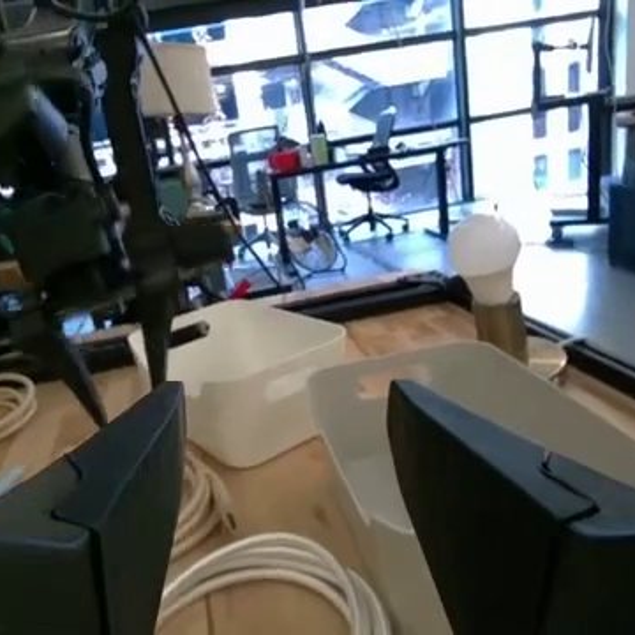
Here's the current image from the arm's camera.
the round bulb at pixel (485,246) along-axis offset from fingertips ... 0.363 m
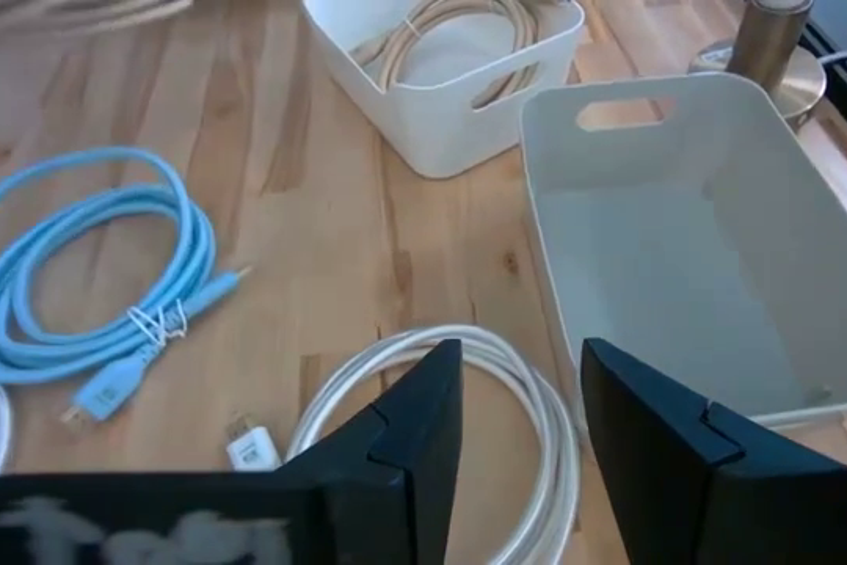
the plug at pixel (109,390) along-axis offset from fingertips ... 0.128 m
